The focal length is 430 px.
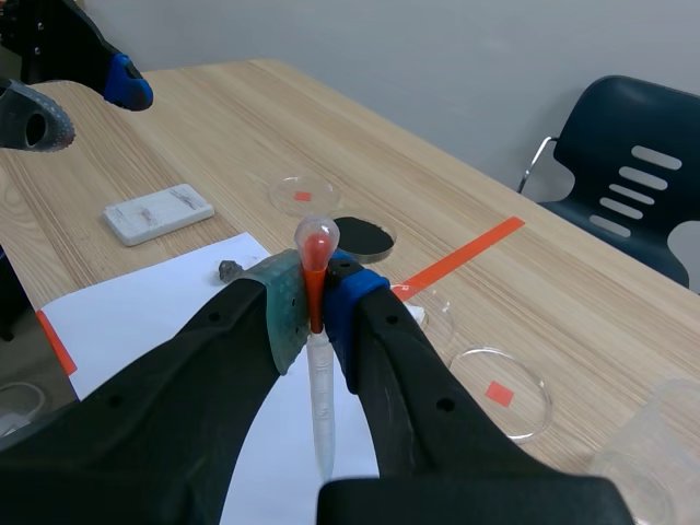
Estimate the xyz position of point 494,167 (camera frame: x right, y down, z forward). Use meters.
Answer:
(0.408, -0.273, 1.264)

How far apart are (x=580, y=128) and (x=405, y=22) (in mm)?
524

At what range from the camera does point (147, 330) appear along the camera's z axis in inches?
14.43

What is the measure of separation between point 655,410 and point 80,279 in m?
0.478

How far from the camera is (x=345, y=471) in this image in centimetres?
30.5

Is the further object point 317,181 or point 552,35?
point 552,35

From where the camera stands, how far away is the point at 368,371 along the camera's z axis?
0.092m

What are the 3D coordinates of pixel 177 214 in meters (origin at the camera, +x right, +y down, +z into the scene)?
(-0.199, -0.050, 0.473)

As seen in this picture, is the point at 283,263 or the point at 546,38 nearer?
the point at 283,263

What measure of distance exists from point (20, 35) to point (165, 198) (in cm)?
25.0

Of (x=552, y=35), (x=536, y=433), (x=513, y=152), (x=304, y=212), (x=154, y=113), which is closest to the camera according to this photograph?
(x=536, y=433)

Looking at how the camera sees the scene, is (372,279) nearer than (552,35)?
Yes

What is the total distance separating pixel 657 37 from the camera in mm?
944

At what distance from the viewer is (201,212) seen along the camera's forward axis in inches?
19.07

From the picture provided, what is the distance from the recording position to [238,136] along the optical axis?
653mm

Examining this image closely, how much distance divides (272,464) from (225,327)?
0.844ft

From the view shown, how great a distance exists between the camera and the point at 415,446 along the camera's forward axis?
62 mm

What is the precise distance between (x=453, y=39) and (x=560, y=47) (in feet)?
0.856

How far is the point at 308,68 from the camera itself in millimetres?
1272

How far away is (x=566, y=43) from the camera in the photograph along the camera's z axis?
1.016 m

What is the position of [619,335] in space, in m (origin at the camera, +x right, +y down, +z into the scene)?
(0.282, 0.081, 0.455)

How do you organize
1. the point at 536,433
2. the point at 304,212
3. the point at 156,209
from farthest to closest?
the point at 304,212, the point at 156,209, the point at 536,433

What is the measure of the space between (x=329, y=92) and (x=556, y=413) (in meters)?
0.697
